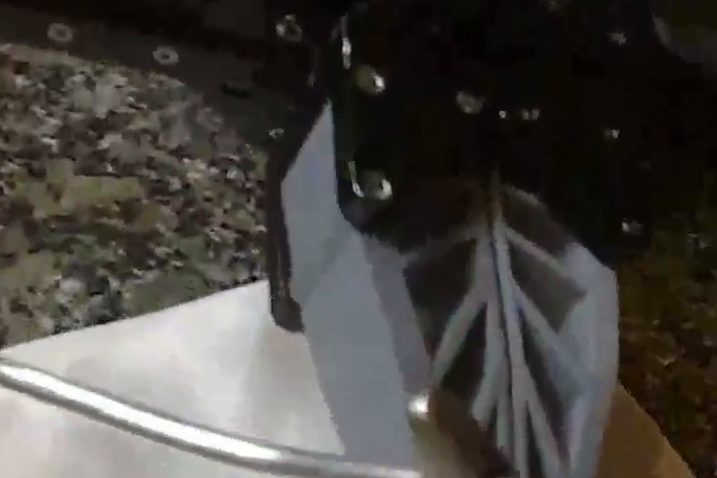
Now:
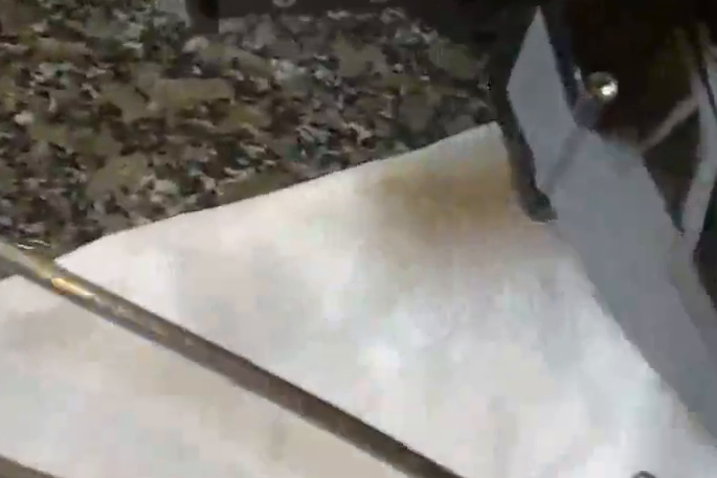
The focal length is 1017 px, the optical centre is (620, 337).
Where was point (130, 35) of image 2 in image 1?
[46, 130]
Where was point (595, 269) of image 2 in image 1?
moved
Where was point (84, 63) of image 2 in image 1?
out of view
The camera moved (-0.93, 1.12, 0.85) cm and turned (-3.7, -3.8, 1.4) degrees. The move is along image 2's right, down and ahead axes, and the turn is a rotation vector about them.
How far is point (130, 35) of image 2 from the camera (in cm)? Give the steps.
In image 1: (46, 130)
Lens distortion: too large to triangulate
Depth ~ 27.3 cm
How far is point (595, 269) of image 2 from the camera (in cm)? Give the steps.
In image 1: it moved, so can't triangulate
Depth ~ 16.1 cm
